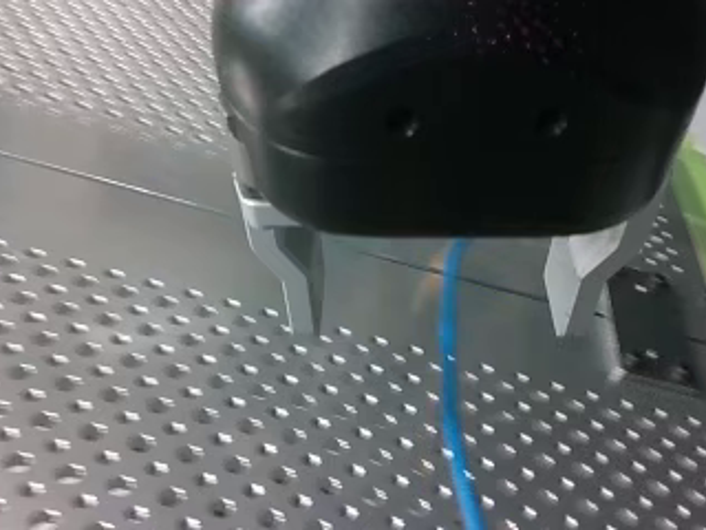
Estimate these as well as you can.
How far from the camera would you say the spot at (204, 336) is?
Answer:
approximately 33.0 centimetres
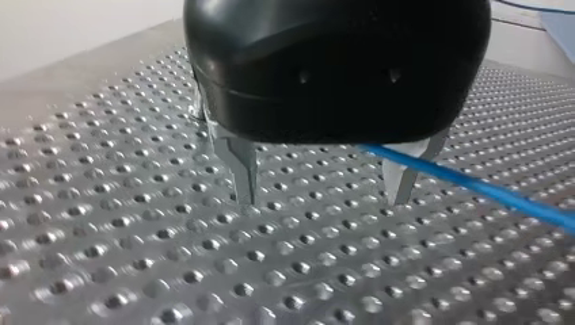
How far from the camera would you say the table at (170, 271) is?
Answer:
approximately 16.0 centimetres
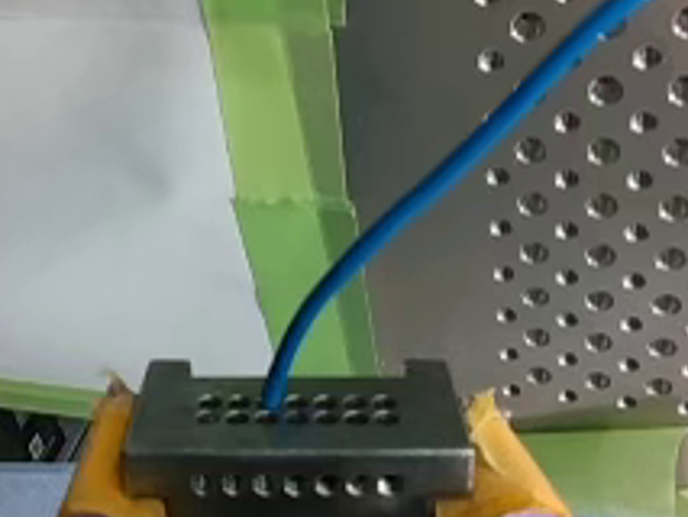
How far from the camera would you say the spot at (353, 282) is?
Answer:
approximately 34.9 centimetres
